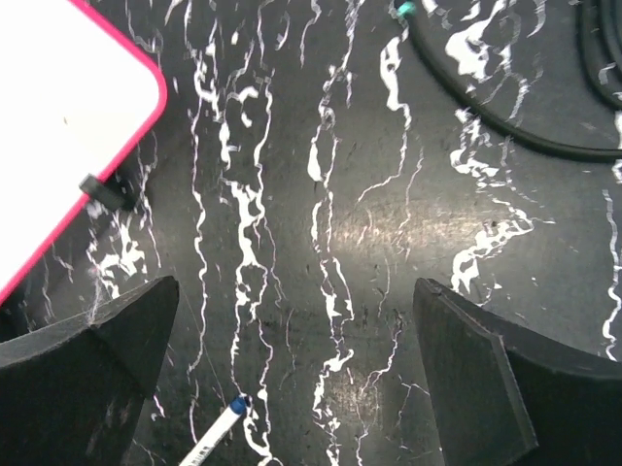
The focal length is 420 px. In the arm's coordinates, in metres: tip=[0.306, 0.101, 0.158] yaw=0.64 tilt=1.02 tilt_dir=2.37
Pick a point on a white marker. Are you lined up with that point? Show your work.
White marker: pixel (235, 410)
Going straight down, the gripper lands at: (352, 289)
Offset right in the image ≈ -0.083 m
Offset up in the image ≈ -0.083 m
Image right, in the arm's axes = (cos(yaw), sin(yaw)) = (cos(0.64), sin(0.64)) = (0.802, 0.597)
Image up, in the arm's axes = (-sin(yaw), cos(yaw)) = (-0.597, 0.802)
Move = offset right · image right + offset up · image up = -0.083 · (0.802, 0.597) + (-0.083) · (-0.597, 0.802) = (-0.017, -0.116) m
New position = tip + move = (0.306, 0.101) + (-0.017, -0.116) = (0.289, -0.015) m
Length of the move = √((-0.017)² + (-0.116)²) = 0.117 m
Lined up (within 0.02 m)? 0.117 ≥ 0.02, so no
